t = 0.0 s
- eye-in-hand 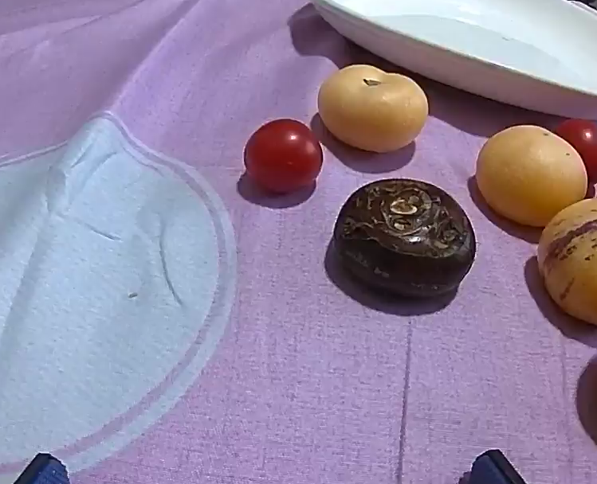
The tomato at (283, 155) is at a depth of 17 cm.
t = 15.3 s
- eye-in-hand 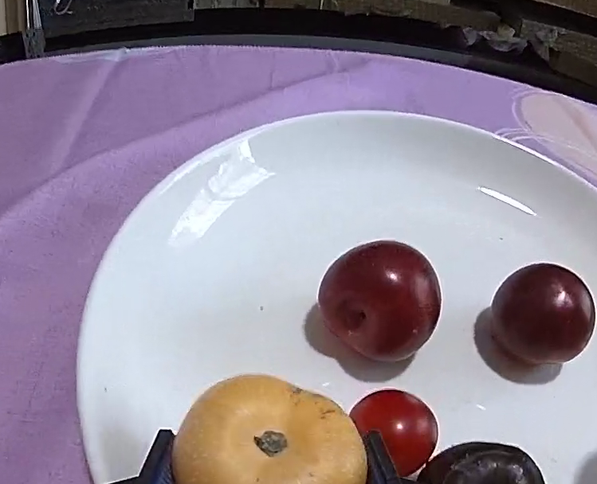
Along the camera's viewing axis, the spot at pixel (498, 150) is 24 cm out.
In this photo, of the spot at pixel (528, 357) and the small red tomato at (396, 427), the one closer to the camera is the small red tomato at (396, 427).
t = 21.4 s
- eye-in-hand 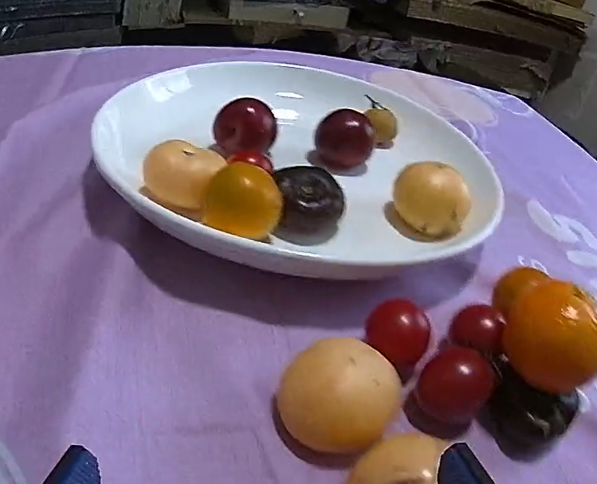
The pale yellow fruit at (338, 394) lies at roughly 16 cm from the camera.
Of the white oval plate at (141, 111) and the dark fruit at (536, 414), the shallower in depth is the dark fruit.
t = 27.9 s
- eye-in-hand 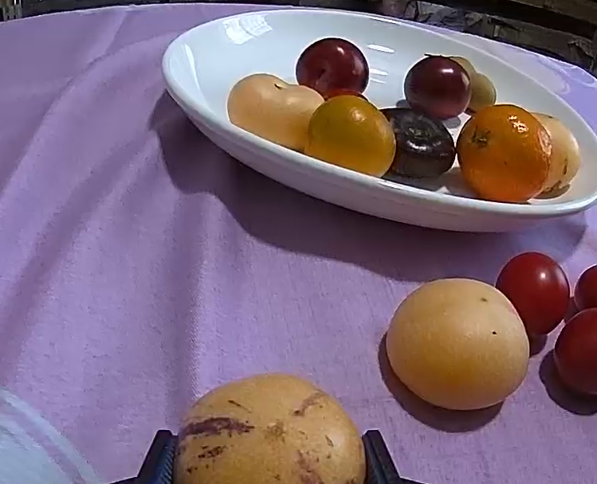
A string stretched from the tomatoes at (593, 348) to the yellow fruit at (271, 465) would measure 12 cm.
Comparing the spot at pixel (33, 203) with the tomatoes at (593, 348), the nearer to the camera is the tomatoes at (593, 348).
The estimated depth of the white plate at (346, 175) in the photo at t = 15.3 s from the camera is 23 cm.
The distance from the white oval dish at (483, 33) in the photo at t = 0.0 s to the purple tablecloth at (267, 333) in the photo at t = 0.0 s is 30 cm.
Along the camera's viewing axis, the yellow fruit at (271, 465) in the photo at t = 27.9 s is 9 cm out.
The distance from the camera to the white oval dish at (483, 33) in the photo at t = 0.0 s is 33 cm.
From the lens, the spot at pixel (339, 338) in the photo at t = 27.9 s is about 16 cm away.
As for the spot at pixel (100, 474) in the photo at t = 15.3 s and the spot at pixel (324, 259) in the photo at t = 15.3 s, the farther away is the spot at pixel (324, 259) in the photo at t = 15.3 s.
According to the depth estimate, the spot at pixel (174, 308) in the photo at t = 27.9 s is 16 cm from the camera.
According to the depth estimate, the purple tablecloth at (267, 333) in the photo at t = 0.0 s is 14 cm from the camera.
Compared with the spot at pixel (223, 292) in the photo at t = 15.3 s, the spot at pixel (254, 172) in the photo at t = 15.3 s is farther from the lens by 3 cm.
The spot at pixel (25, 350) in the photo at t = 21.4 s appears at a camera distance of 18 cm.
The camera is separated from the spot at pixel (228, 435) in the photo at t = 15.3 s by 10 cm.
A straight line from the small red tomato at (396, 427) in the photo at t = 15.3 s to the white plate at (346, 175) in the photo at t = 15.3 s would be 13 cm long.
